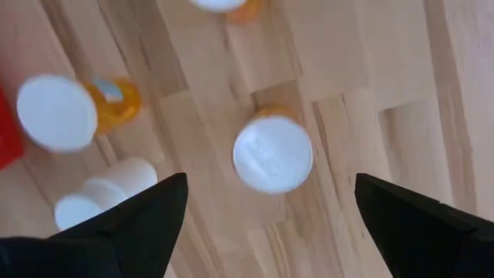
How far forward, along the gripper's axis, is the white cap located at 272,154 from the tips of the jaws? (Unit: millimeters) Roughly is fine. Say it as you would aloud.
Thirty-two millimetres.

